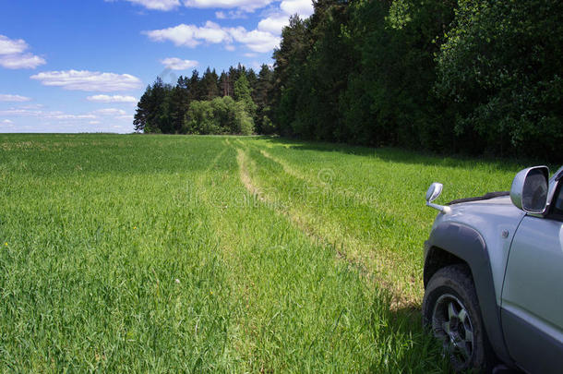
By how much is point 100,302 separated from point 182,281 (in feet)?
2.99

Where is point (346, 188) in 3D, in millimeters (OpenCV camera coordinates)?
(2039, 58, 10633)

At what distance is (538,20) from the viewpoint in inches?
559

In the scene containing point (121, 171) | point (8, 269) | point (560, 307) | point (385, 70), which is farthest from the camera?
point (385, 70)

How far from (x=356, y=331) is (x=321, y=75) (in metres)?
39.7

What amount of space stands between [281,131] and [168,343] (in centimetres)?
6931

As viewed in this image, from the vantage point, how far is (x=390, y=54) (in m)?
24.7

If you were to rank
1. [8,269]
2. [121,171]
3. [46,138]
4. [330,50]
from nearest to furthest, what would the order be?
[8,269] → [121,171] → [330,50] → [46,138]

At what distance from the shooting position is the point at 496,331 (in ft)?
7.04

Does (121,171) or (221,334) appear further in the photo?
(121,171)

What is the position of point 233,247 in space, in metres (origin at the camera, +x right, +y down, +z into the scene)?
(-0.77, 0.98, 5.46)

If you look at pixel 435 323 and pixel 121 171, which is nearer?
pixel 435 323

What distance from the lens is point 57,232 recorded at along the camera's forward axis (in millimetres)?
5484

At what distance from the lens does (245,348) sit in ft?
9.55

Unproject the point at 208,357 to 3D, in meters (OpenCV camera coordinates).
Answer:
(-0.57, 1.32, 2.62)

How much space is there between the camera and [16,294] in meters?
3.43

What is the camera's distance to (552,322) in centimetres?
175

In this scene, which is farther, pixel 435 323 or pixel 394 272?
pixel 394 272

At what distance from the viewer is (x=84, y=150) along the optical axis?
28141 mm

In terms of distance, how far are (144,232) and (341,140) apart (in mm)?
39126

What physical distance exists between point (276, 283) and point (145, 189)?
723 centimetres

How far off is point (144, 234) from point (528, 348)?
525 centimetres

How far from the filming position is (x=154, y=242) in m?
5.20
